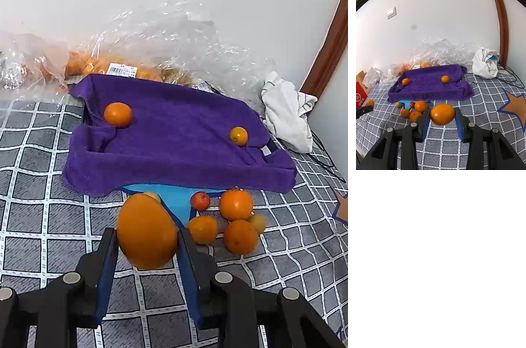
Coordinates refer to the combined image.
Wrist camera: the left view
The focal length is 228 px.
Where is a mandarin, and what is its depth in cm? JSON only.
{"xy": [118, 114], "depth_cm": 30.8}
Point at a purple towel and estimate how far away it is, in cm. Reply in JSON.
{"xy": [179, 146], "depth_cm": 33.2}
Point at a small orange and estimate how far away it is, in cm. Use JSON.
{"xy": [239, 135], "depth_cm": 35.9}
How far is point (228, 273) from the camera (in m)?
0.078
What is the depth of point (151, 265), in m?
0.111
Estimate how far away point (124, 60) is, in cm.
43.0
